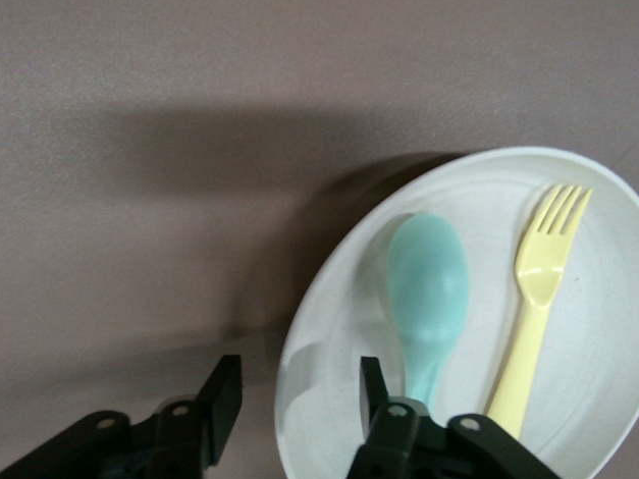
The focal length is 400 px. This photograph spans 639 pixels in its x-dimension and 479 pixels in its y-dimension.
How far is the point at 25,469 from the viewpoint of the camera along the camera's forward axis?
3.58 inches

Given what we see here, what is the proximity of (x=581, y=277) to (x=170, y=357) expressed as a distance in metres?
0.197

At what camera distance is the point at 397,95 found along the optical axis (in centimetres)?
16.1

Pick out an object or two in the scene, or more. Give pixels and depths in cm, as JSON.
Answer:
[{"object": "plate", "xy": [605, 382], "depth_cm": 20.9}]

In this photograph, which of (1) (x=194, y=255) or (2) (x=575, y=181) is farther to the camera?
(2) (x=575, y=181)

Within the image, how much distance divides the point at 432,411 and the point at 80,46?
8.22 inches

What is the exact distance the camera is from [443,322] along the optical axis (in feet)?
0.530

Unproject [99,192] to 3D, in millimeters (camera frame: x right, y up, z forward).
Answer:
(-78, 17, 141)

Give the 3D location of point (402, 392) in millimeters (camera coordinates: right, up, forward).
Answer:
(37, -69, 176)

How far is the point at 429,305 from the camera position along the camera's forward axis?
15.6 cm

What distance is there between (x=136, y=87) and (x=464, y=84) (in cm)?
12.9

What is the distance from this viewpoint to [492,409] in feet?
0.668

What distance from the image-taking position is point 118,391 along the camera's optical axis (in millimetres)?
158

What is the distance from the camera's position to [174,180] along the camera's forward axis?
146 millimetres

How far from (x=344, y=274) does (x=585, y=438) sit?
17.4 centimetres

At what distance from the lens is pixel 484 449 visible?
0.312ft

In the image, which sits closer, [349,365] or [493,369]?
[349,365]

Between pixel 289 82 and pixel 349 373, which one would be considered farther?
pixel 349 373
